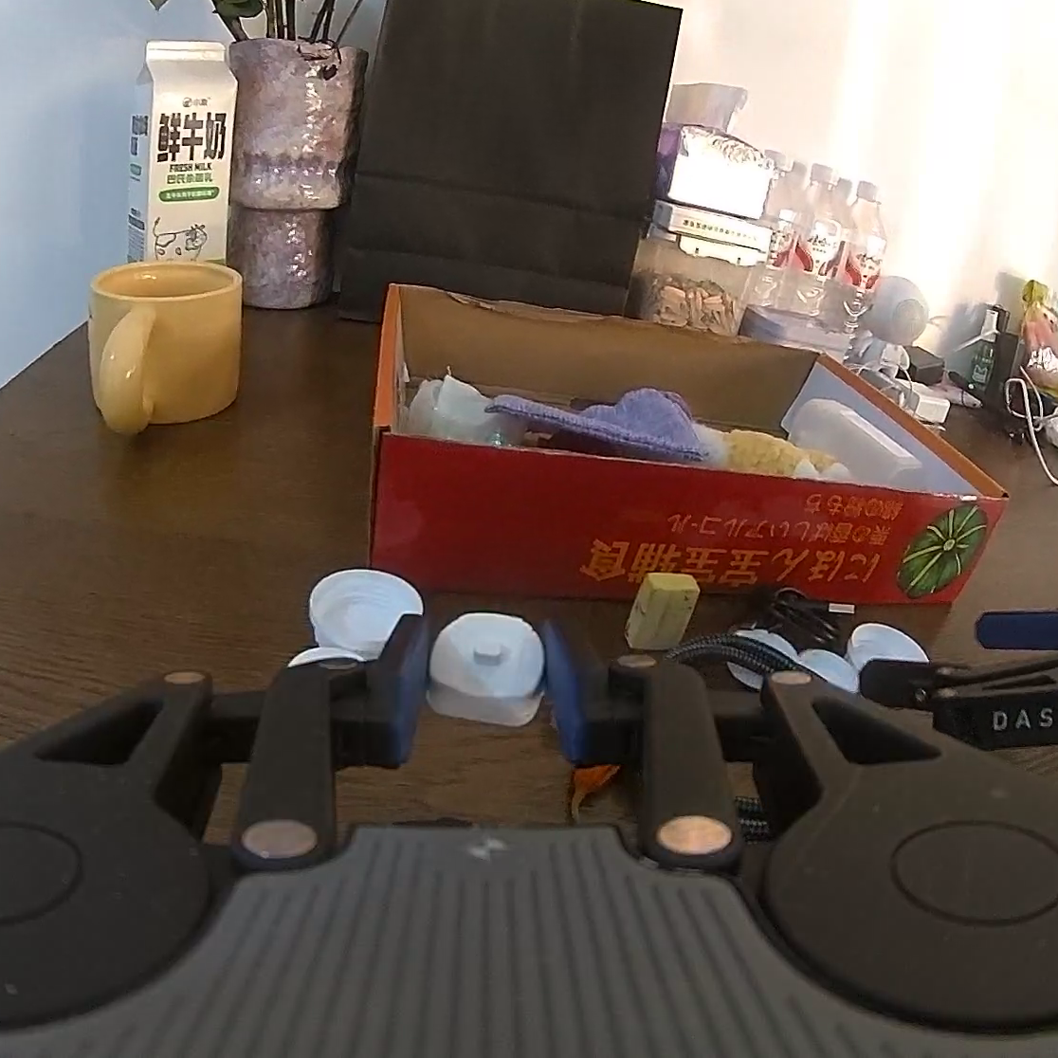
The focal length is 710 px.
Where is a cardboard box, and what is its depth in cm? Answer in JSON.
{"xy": [465, 516], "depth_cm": 27.2}
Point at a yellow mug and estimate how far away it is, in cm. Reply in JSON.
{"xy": [164, 323], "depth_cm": 35.3}
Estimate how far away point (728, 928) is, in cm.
4.6
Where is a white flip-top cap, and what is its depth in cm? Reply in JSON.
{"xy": [485, 657], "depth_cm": 12.7}
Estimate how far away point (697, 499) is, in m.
0.279
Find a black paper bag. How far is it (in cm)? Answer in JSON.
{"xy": [512, 105], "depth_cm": 55.0}
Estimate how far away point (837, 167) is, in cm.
69.5
